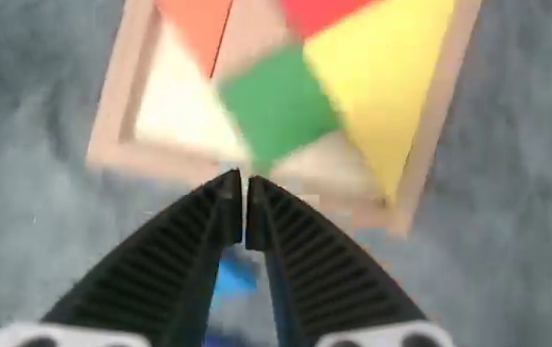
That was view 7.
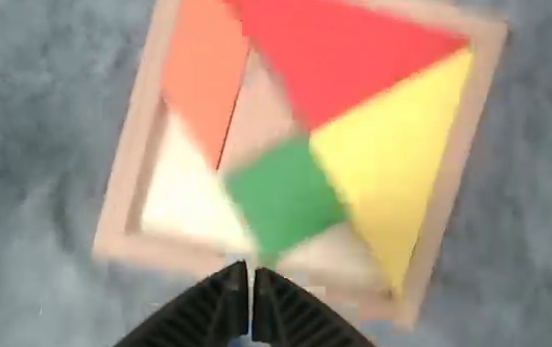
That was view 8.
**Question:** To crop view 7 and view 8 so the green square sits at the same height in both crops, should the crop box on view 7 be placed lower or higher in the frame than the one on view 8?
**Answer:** Higher.

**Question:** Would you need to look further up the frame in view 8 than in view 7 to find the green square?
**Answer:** No.

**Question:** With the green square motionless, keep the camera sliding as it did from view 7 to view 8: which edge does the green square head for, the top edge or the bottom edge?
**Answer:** The bottom edge.

